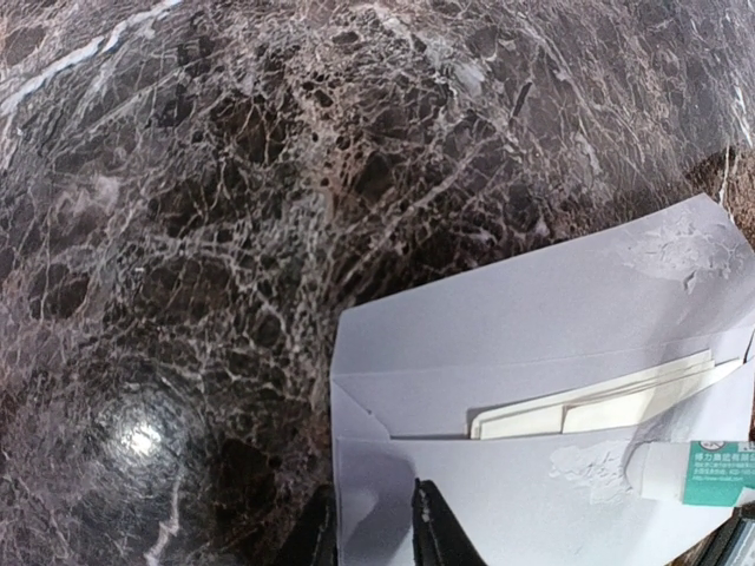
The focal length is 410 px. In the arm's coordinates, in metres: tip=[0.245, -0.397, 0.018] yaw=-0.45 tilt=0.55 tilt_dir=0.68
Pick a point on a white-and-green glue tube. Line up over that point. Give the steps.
White-and-green glue tube: at (669, 462)
Going straight down, the gripper lands at: (372, 492)
Offset right in the image ≈ 0.099 m
Offset up in the image ≈ -0.008 m, after correcting for the viewing angle (in raw pixels, the point is above the landing spot)
Image right, in the arm's axes = (cos(yaw), sin(yaw)) = (cos(-0.45), sin(-0.45)) = (0.900, -0.435)
Image up, in the arm's axes = (-sin(yaw), cos(yaw)) = (0.435, 0.900)
Move = offset right × image right + offset up × image up = 0.099 × (0.900, -0.435) + (-0.008) × (0.435, 0.900) = (0.086, -0.050) m
Goal = tip + move = (0.245, -0.397) + (0.086, -0.050) = (0.331, -0.447) m
Length of the move = √(0.086² + (-0.050)²) = 0.099 m
Lined up to begin with (within 0.02 m)? 0.099 ≥ 0.02, so no
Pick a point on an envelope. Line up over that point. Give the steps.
Envelope: at (651, 291)
Going straight down, the gripper lands at: (372, 492)
Offset right in the image ≈ 0.104 m
Offset up in the image ≈ 0.052 m
Image right, in the arm's axes = (cos(yaw), sin(yaw)) = (cos(-0.45), sin(-0.45)) = (0.900, -0.435)
Image up, in the arm's axes = (-sin(yaw), cos(yaw)) = (0.435, 0.900)
Move = offset right × image right + offset up × image up = 0.104 × (0.900, -0.435) + 0.052 × (0.435, 0.900) = (0.116, 0.002) m
Goal = tip + move = (0.245, -0.397) + (0.116, 0.002) = (0.361, -0.395) m
Length of the move = √(0.116² + 0.002²) = 0.116 m
Lined up to begin with (within 0.02 m)? 0.116 ≥ 0.02, so no
